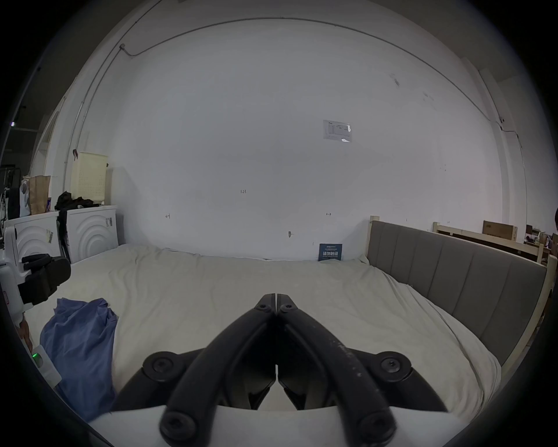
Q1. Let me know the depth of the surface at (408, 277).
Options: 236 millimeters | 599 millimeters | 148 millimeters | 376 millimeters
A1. 599 millimeters

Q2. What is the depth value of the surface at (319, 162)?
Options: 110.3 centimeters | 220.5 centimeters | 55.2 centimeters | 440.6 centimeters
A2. 110.3 centimeters

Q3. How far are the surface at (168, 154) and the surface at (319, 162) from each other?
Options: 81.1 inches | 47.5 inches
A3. 47.5 inches

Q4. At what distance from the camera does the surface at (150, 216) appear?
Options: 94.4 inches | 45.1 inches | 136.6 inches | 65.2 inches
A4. 45.1 inches

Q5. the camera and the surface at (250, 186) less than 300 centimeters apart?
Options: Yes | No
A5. Yes

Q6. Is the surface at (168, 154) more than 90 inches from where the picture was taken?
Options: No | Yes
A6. No

